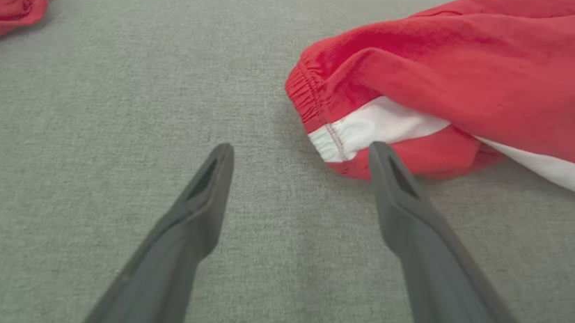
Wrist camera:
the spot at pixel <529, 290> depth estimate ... 17.1 centimeters.
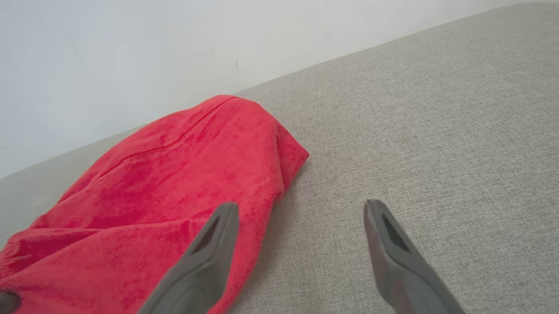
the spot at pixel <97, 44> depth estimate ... 65.9 centimeters.
